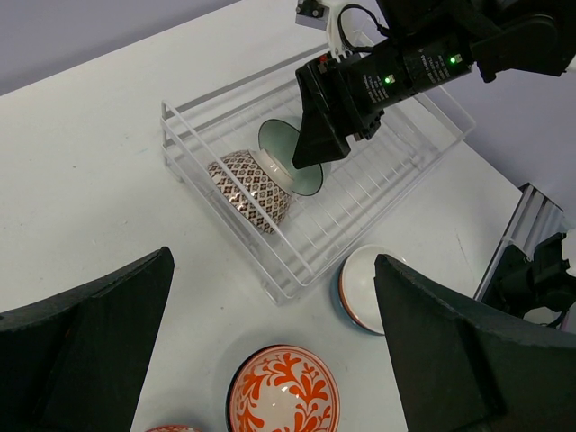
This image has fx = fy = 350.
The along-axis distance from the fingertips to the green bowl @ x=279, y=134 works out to 26 centimetres.
